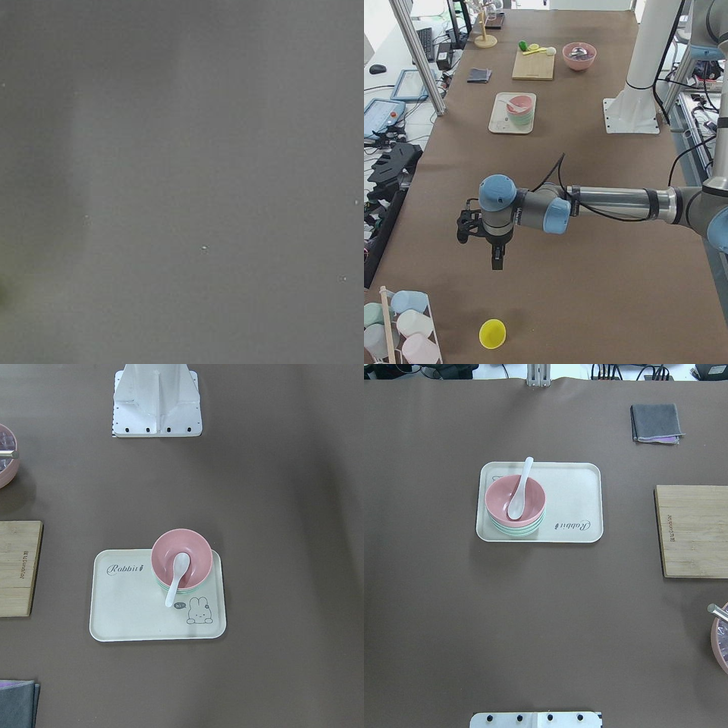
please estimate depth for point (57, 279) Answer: 0.371 m
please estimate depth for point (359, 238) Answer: 0.348 m
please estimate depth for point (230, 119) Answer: 0.366 m
